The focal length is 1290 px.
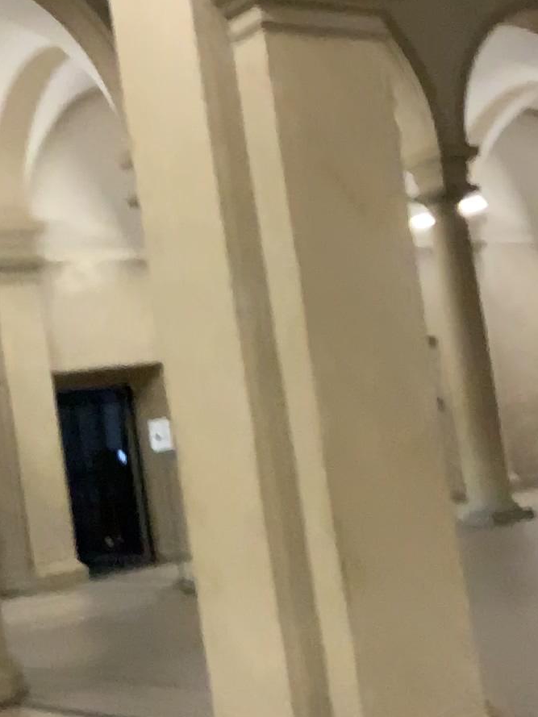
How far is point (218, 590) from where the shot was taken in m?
4.95

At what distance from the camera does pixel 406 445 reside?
4.88 meters

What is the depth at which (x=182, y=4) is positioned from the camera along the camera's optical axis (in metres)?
4.97

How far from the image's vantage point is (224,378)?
4.84 meters

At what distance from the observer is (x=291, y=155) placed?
493cm

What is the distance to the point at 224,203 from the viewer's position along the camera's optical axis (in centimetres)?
493

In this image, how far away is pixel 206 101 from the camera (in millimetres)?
4928

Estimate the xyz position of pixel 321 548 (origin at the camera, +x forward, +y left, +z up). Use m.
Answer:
(4.76, -0.19, -0.70)

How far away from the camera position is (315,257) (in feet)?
16.1

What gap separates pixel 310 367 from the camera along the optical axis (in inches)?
190
